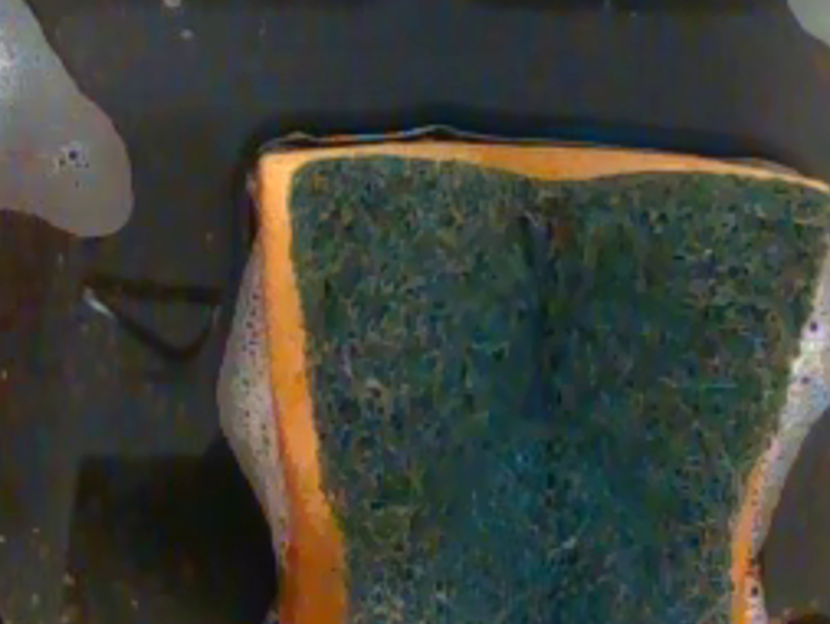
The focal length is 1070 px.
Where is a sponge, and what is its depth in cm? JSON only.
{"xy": [539, 303], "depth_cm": 9.4}
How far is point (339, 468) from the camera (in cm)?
9.2
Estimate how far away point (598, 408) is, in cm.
9.3
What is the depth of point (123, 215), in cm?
11.7
